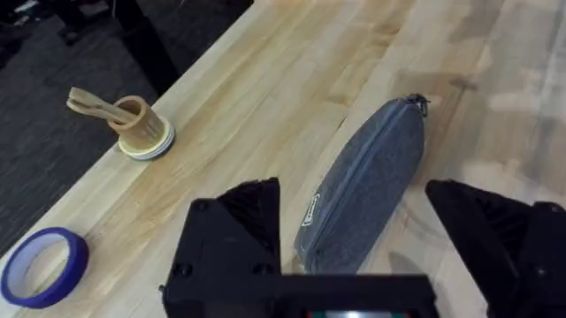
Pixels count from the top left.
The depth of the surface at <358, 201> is 32 cm.
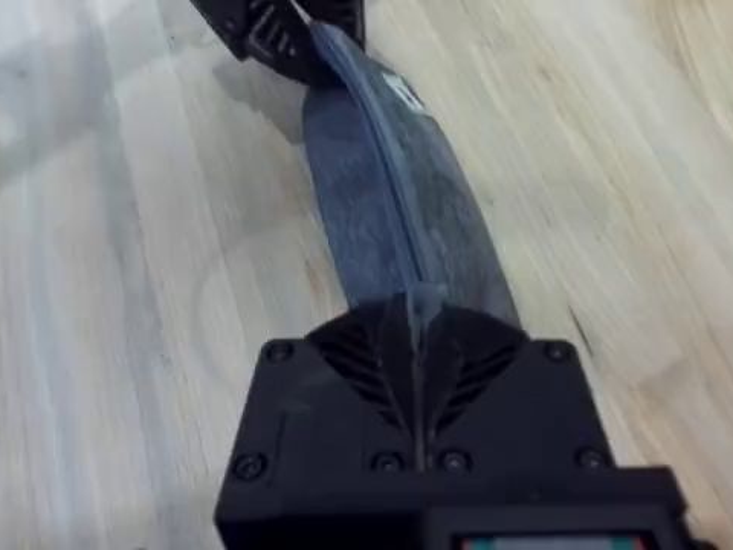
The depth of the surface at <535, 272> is 32 cm.
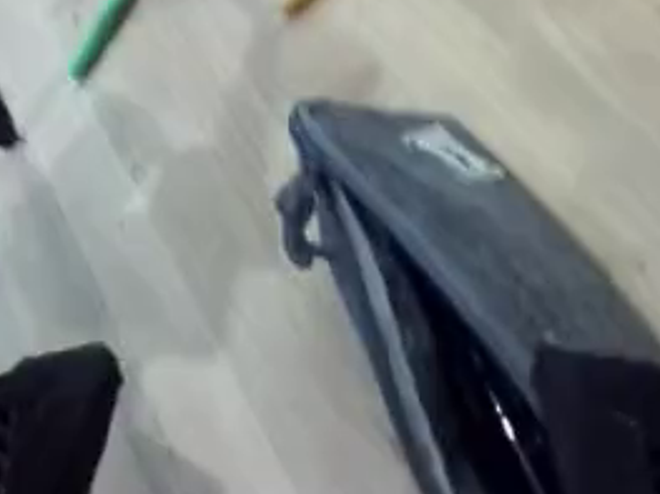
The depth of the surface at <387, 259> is 29 cm.
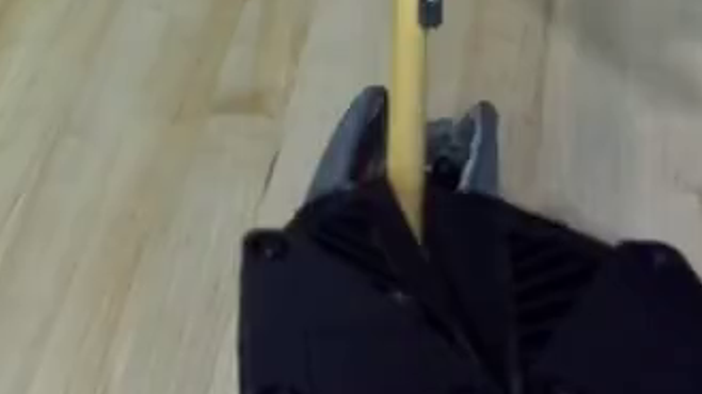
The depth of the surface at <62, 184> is 43 cm.
